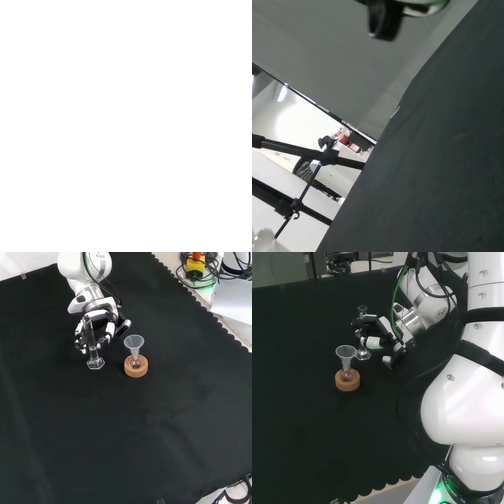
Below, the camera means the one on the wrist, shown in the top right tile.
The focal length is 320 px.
1. What is the depth value of the point at (290,50)? Round it.
~197 cm
2. Is the camera closer to the point at (483,21) than to the point at (340,188)? Answer yes or no.
Yes
3. which is nearer, the point at (304,65) or the point at (290,133)
The point at (304,65)
